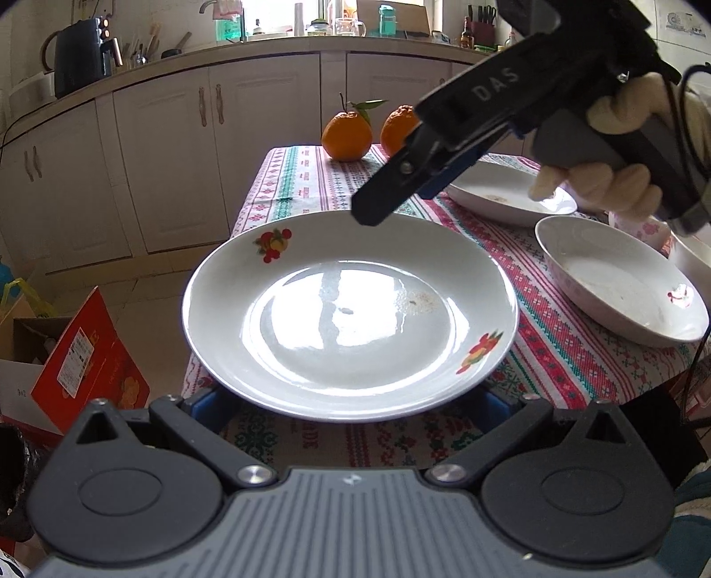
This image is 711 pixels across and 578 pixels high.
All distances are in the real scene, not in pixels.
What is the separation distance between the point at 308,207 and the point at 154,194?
1.029 m

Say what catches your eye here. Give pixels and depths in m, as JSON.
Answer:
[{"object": "patterned tablecloth", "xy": [556, 347], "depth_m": 0.177}]

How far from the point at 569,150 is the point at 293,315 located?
0.174 meters

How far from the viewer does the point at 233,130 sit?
0.972 metres

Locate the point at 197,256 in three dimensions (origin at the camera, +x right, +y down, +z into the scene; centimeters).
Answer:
(-62.1, -17.3, 123.1)

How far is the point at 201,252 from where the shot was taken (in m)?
1.224

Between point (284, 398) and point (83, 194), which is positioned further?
point (83, 194)

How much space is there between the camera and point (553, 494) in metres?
0.047

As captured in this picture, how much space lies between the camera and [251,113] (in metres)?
0.950

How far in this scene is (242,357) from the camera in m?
0.150

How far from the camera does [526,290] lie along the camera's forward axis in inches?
8.93

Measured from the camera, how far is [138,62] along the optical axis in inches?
34.55

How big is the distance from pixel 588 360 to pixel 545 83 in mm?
161

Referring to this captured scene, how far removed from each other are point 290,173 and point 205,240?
0.927 metres

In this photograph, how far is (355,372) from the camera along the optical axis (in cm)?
15.5

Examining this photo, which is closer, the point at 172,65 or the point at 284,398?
the point at 284,398

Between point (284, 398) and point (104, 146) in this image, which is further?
point (104, 146)

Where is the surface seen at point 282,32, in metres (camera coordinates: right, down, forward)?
(-0.317, -1.228, 1.133)
